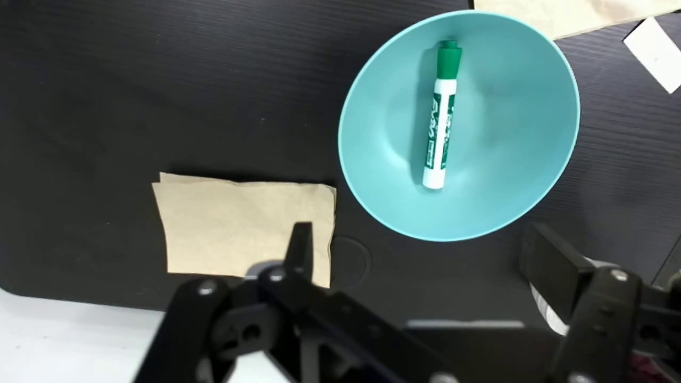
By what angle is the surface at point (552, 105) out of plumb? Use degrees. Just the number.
24
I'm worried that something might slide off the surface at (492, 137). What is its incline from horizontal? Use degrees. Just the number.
28
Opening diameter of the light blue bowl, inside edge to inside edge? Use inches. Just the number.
6.4
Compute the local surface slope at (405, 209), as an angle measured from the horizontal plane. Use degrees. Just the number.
73
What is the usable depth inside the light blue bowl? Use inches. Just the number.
2.4
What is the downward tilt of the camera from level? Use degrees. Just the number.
65
